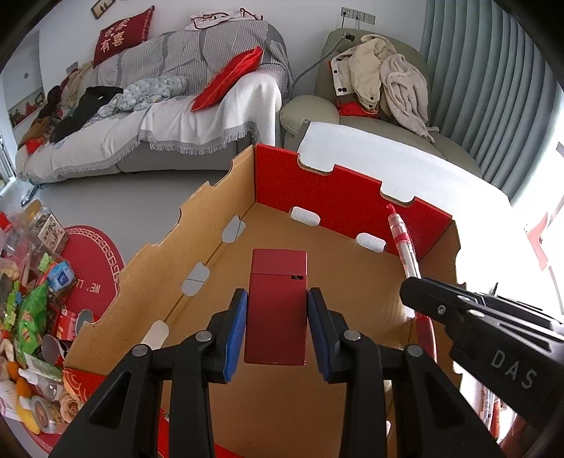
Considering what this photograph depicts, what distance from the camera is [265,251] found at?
0.428ft

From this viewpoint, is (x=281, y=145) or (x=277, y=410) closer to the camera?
(x=277, y=410)

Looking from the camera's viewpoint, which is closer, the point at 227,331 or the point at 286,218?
the point at 227,331

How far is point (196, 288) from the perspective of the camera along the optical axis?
21.1 centimetres

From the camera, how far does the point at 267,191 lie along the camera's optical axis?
27.1 cm

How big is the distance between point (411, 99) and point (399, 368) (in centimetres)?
122.9

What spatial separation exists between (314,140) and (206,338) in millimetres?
464

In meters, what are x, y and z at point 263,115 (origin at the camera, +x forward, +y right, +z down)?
(0.732, -0.052, -0.482)

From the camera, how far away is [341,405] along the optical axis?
0.146 meters

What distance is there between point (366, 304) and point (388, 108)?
1069 mm

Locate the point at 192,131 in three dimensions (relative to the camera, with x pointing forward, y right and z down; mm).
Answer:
(805, -363, -474)

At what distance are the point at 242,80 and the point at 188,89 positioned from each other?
680 millimetres

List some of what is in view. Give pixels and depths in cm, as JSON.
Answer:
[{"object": "sofa", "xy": [159, 116], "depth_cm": 79.9}, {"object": "open cardboard box", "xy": [331, 182], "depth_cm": 22.4}, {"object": "pen", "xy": [401, 239], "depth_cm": 13.3}, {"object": "dark red rectangular box", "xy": [276, 303], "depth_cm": 11.5}]

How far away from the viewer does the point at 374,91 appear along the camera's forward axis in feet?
2.647

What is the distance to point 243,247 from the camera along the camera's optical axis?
0.815 ft

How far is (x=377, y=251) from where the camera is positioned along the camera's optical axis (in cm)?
25.3

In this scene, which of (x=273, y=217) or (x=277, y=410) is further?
(x=273, y=217)

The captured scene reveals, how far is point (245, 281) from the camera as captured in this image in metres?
0.222
